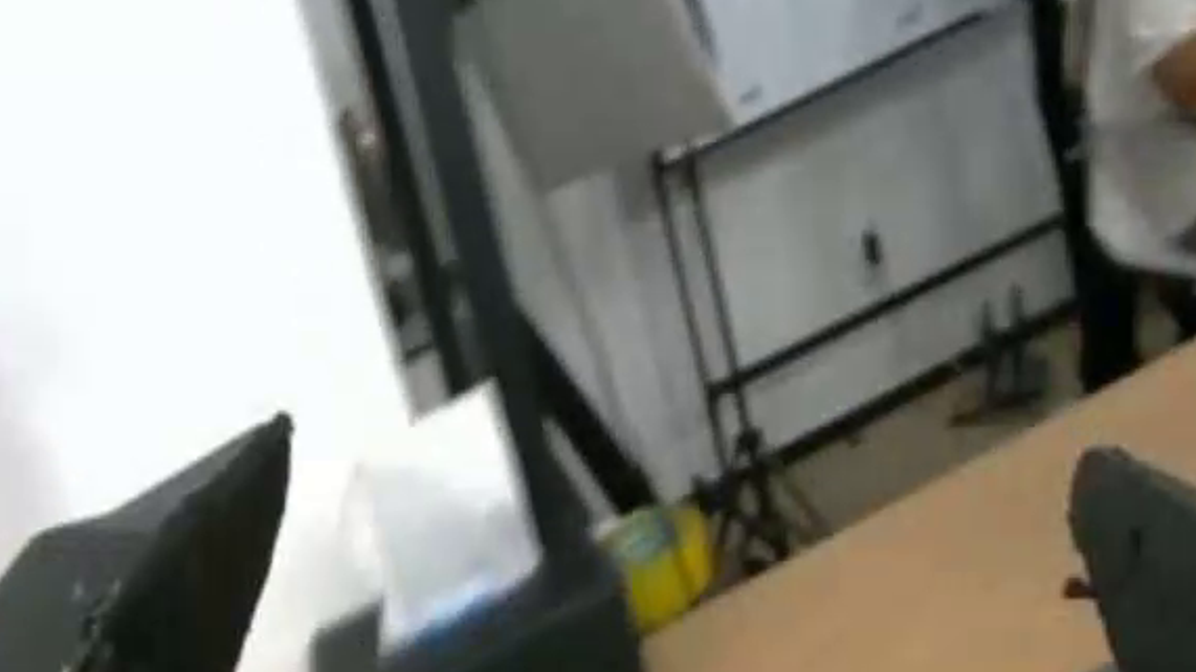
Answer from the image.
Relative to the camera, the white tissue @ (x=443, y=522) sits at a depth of 65.8 cm.
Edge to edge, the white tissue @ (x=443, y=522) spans 11.0 cm.
